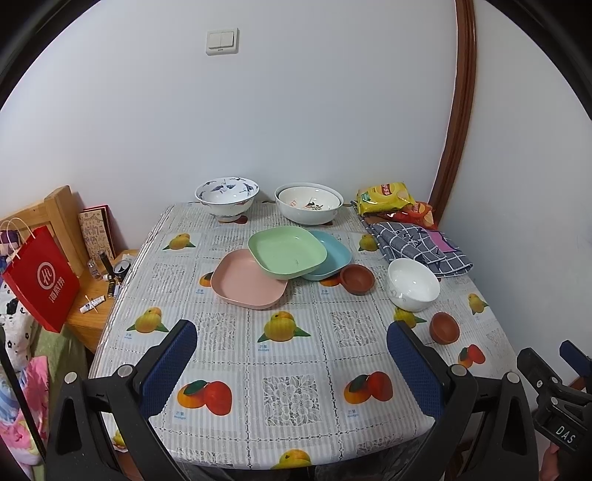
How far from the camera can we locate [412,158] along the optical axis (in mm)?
677

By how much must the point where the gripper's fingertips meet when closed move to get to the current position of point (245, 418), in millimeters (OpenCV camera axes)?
(-63, 184, 120)

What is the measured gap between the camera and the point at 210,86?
0.479 m

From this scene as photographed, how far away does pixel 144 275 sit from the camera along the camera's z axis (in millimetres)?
429

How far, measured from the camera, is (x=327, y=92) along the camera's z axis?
532mm

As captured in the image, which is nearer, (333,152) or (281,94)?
(281,94)

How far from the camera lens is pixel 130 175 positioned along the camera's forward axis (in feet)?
1.950

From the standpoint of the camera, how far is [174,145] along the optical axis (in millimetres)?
572

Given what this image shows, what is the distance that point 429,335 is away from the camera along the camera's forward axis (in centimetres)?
36.9

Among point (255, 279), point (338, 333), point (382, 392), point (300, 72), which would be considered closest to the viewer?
point (382, 392)

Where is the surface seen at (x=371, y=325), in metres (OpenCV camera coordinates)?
(0.144, 0.124, 0.387)

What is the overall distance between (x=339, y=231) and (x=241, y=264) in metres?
0.287

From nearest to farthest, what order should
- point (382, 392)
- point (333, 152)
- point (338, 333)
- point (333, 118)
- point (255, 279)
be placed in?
point (382, 392) → point (338, 333) → point (255, 279) → point (333, 118) → point (333, 152)

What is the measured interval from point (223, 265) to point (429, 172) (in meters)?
0.791

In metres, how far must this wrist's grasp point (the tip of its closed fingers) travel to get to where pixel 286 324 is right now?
0.263

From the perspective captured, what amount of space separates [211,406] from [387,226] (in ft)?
1.885

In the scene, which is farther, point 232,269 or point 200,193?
point 200,193

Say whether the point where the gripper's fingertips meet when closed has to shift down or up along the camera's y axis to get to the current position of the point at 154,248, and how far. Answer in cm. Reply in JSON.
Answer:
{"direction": "up", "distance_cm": 5.9}

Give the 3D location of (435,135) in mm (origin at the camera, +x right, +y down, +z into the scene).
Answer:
(518, -444, 619)

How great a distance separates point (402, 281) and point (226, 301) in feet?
1.199

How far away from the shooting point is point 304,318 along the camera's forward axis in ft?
1.292

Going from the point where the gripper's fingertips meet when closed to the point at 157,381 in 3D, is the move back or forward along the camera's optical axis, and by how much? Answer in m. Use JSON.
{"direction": "back", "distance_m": 0.063}

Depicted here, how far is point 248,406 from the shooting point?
0.865 feet

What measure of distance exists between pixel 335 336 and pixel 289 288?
5.25 inches

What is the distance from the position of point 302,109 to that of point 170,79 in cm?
41.3

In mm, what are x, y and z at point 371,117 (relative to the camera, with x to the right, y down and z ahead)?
(247, -440, 585)

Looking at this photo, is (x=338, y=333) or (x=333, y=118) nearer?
(x=338, y=333)
